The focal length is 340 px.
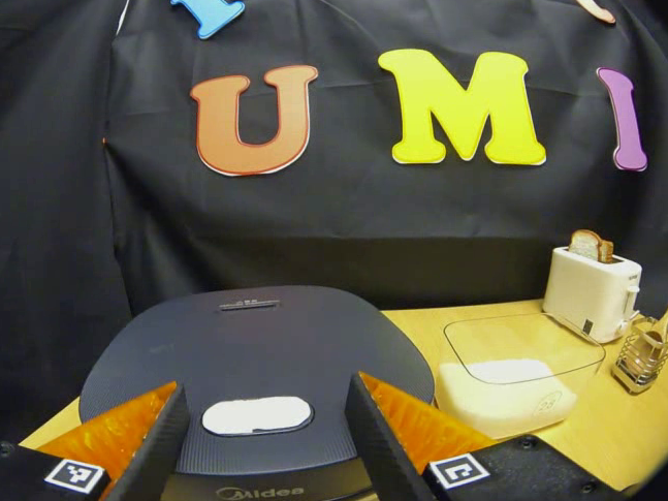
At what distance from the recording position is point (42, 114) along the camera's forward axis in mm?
507

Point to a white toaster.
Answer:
(590, 292)

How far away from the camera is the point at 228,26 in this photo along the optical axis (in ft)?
2.11

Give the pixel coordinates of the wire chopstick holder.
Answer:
(636, 364)

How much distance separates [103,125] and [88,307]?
581 mm

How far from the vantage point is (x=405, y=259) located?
657 mm

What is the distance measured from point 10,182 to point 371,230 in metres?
0.84

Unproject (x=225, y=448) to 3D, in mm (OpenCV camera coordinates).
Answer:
(-41, 95, 109)

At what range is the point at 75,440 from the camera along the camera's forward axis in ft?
0.22

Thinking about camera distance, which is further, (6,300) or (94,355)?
(94,355)

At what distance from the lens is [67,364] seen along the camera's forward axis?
60.1cm

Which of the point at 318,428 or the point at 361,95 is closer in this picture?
the point at 318,428

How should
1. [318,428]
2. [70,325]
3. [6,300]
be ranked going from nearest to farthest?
[318,428] < [6,300] < [70,325]

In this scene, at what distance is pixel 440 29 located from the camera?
536 mm

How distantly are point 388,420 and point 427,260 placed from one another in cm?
57.3

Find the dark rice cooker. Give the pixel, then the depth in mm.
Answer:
(254, 346), 190 mm

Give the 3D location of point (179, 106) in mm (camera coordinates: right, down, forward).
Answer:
(-378, -426, 696)

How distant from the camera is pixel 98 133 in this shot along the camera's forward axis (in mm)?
671

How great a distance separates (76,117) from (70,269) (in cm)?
47.2

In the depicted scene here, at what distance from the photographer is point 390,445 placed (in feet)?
0.30
